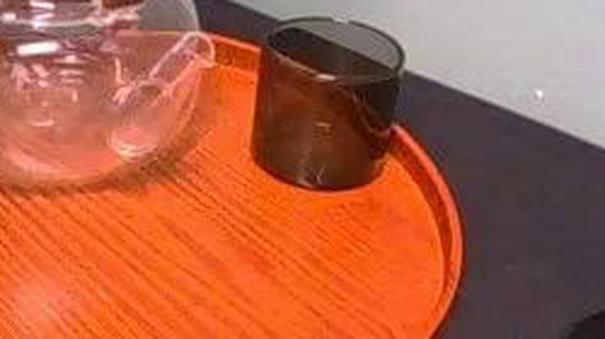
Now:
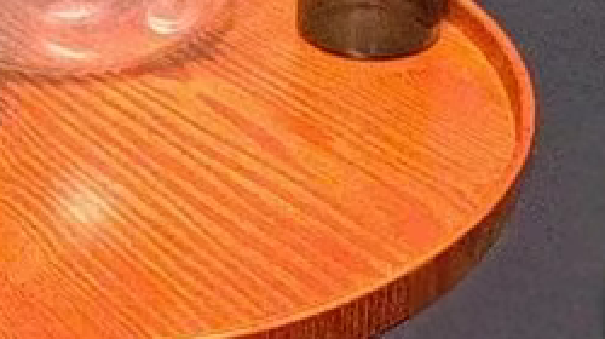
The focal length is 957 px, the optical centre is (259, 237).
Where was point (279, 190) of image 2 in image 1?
[224, 316]
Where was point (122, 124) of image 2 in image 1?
[82, 239]
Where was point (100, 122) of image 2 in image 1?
[62, 235]
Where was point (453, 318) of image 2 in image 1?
out of view
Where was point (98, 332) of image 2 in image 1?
out of view
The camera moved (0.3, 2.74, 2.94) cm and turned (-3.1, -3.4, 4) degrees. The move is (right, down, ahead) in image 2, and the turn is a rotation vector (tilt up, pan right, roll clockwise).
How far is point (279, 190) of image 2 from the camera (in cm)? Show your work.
In image 1: (224, 316)
Lens distortion: small
Without the rotation = (224, 316) rotated by (3.1, 3.4, -4) degrees = (285, 264)
Parallax in y = 264 - 190 = 74 px
Pixels from centre = 264 - 237 = 27 px
Depth = (focal length × move down - pixels from centre × move ahead) / parallax = (957 × 2.74 - 27 × 2.94) / 74 = (2622.18 - 79.38) / 74 = 2542.8 / 74 = 34.4 cm
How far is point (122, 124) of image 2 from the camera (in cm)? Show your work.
In image 1: (82, 239)
Lens distortion: small
Without the rotation = (82, 239) rotated by (3.1, 3.4, -4) degrees = (139, 198)
Parallax in y = 198 - 124 = 74 px
Pixels from centre = 198 - 237 = -39 px
Depth = (focal length × move down - pixels from centre × move ahead) / parallax = (957 × 2.74 - (-39) × 2.94) / 74 = (2622.18 - (-114.66)) / 74 = 2736.84 / 74 = 37.0 cm
